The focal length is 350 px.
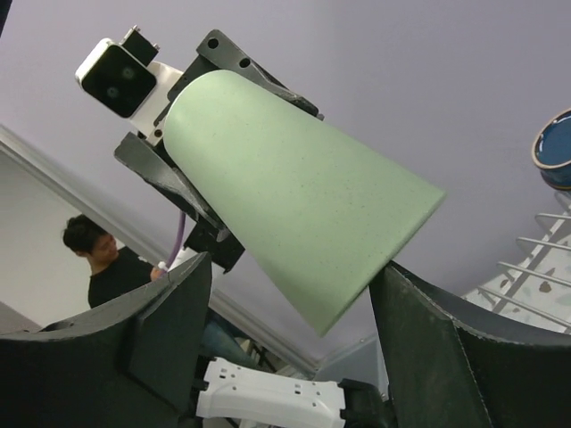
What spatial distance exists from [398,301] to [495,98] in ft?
1.766

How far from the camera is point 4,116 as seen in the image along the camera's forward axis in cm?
68.6

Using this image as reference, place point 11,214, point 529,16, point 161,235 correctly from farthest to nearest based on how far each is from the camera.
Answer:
1. point 11,214
2. point 161,235
3. point 529,16

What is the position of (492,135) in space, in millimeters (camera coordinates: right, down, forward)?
(315, -132, 549)

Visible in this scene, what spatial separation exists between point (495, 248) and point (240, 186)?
0.638 metres

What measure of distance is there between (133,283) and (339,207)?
5.818ft

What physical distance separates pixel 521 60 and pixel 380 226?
525 millimetres

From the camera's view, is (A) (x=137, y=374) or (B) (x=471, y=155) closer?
(A) (x=137, y=374)

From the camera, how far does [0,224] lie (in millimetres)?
2538

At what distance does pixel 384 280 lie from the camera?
0.400ft

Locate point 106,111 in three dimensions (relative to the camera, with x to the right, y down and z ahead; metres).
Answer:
(-0.344, -0.199, 0.644)

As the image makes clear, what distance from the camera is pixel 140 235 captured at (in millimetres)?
765

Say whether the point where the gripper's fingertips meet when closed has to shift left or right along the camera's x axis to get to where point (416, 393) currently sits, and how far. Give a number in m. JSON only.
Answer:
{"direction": "right", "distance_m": 0.034}

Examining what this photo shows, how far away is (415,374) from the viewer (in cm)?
9.2

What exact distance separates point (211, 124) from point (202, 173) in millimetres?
23

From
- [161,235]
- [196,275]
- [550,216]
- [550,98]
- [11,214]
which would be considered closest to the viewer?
[196,275]

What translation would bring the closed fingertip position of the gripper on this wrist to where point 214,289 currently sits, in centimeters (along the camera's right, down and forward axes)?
(-17.3, 13.9, 63.6)

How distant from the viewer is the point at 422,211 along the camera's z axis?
0.394 feet

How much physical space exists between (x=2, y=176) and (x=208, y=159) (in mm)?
3273

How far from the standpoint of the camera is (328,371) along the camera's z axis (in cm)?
82.0

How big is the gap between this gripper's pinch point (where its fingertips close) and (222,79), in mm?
99

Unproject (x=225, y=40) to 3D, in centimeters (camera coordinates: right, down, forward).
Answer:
(-4.6, -12.3, 23.9)

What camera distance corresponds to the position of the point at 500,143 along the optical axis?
1.810 feet

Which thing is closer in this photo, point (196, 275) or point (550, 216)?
point (196, 275)

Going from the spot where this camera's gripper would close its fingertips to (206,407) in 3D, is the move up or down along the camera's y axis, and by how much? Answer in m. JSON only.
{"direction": "down", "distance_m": 0.220}

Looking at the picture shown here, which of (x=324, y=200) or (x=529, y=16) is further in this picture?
(x=529, y=16)

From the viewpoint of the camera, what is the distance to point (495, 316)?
0.083 metres
